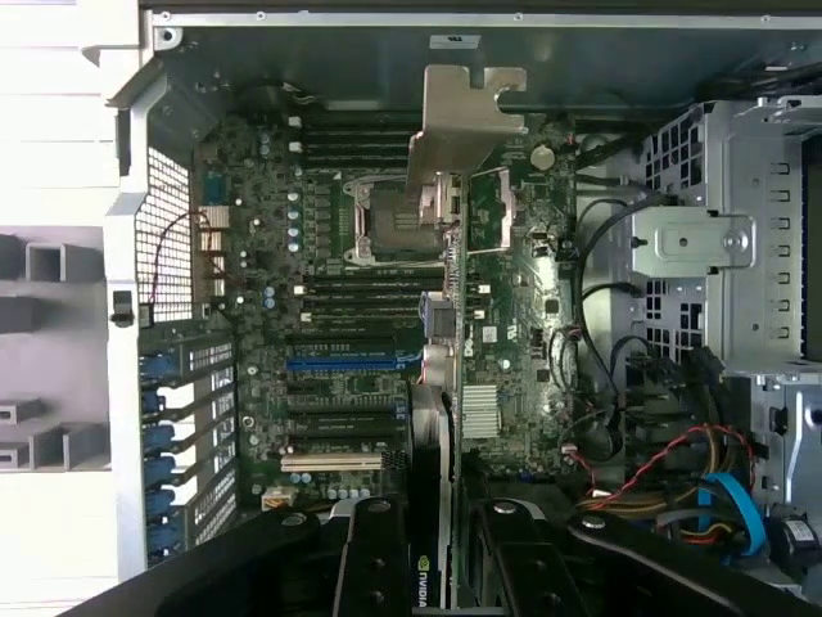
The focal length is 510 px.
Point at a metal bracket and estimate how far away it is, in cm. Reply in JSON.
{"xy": [683, 241], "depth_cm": 34.7}
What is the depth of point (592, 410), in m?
0.422
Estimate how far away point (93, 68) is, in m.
0.430
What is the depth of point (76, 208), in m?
0.432
